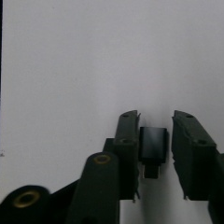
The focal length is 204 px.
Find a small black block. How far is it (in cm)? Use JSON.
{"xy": [152, 144], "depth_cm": 10.3}
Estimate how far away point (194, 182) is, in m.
0.071
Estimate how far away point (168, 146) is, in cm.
11.2
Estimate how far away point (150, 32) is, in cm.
12.8
